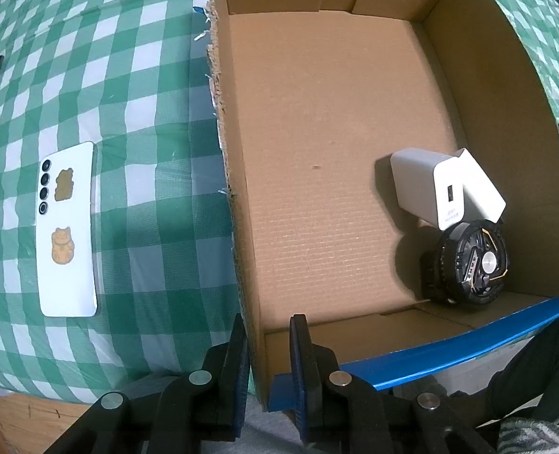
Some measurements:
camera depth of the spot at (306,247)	21.1 cm
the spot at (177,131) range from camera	22.4 cm
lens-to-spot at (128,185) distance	21.9 cm
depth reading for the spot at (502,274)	16.0 cm
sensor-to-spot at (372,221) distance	21.6 cm
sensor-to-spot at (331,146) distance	22.0 cm
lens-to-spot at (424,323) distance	16.9 cm
